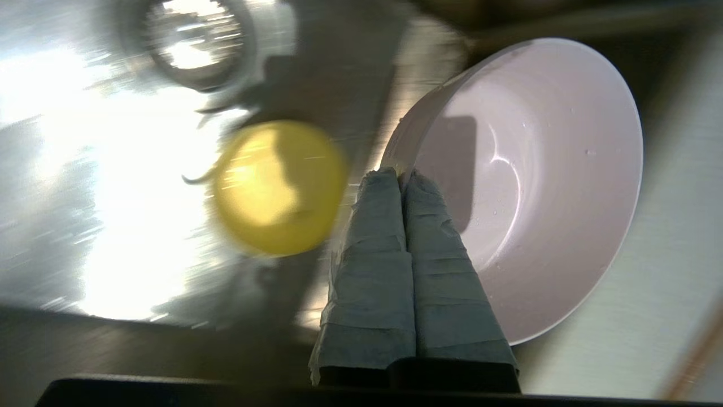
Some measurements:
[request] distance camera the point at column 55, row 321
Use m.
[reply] 0.320 m
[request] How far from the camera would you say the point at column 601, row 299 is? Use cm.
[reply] 23.6 cm
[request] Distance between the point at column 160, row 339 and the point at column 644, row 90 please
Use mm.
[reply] 440 mm
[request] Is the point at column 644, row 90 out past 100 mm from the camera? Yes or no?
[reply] yes
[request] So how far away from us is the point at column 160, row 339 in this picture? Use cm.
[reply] 34.5 cm
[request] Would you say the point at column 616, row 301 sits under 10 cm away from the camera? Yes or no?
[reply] no
